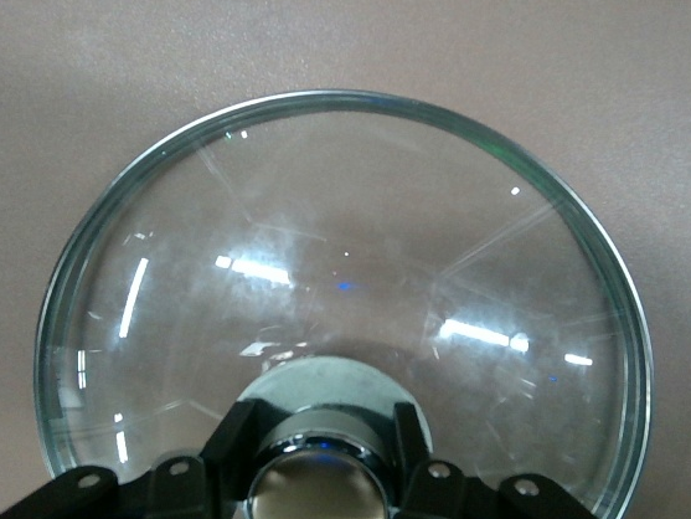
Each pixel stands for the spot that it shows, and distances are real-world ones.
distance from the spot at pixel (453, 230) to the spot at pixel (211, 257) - 9 centimetres
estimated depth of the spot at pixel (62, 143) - 19 centimetres
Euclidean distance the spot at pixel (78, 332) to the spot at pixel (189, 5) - 13 centimetres
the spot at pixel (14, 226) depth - 19 centimetres
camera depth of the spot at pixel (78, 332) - 20 centimetres
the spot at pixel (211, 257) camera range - 18 centimetres
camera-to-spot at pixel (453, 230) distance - 18 centimetres
